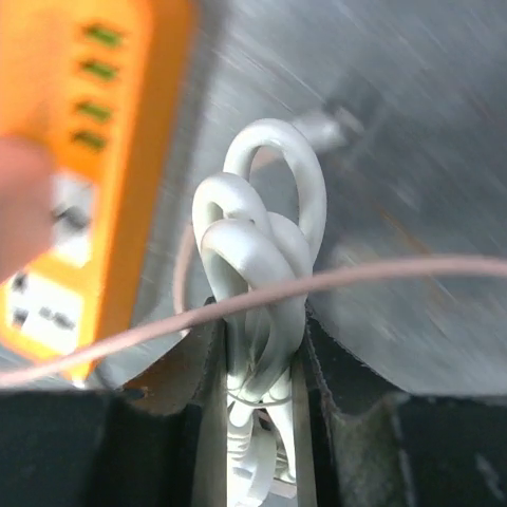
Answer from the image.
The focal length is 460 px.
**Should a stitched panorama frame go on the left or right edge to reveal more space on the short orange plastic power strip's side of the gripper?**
left

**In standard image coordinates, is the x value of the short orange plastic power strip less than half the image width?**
yes

